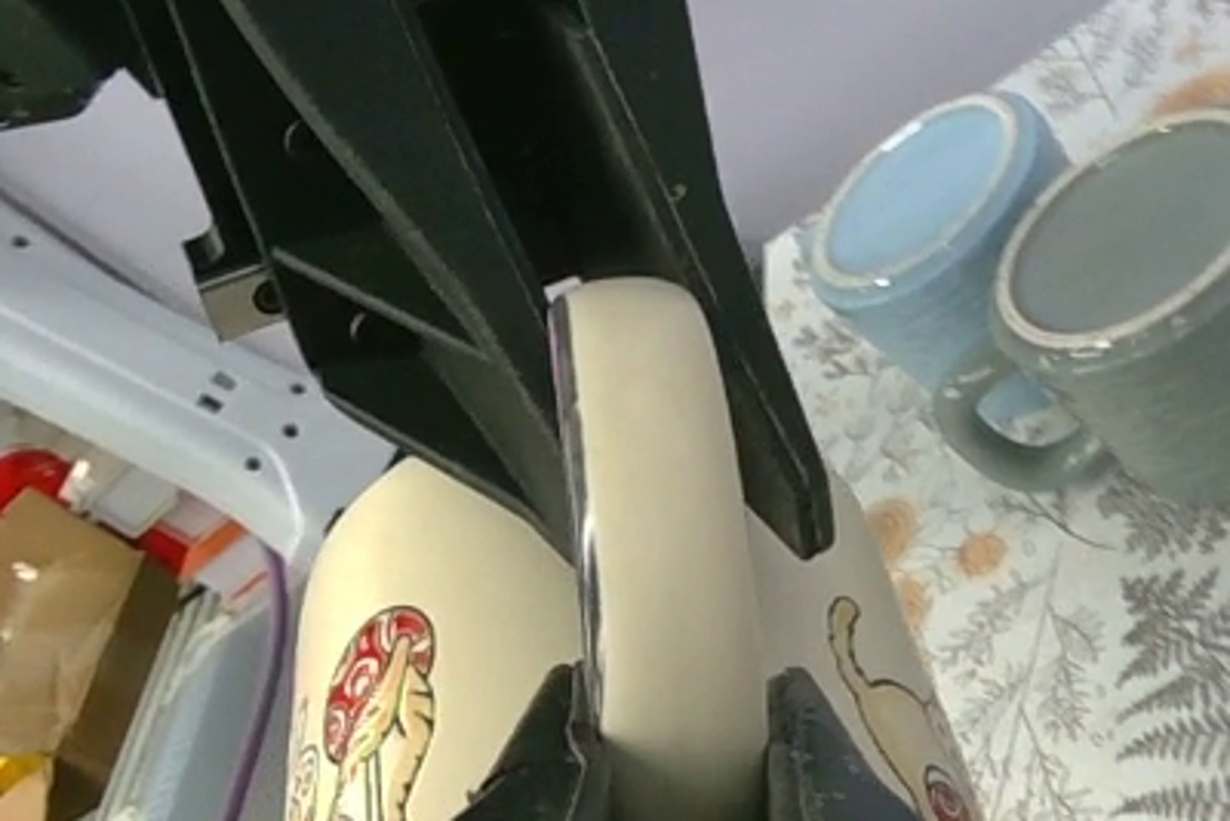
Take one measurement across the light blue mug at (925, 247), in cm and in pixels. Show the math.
True size ≈ 9.8 cm
Endpoints: (856, 330), (1038, 113)
Apparent size = √((1038 - 856)² + (330 - 113)²) = 283 px
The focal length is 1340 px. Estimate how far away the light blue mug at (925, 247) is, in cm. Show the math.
Depth = focal length · true size / apparent size = 1340 · 9.8 / 283 = 46.4 cm
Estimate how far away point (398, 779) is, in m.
0.161
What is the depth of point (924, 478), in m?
0.534
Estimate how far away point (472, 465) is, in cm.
18.3
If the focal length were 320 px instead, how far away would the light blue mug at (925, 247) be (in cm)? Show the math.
Depth = focal length · true size / apparent size = 320 · 9.8 / 283 = 11.1 cm
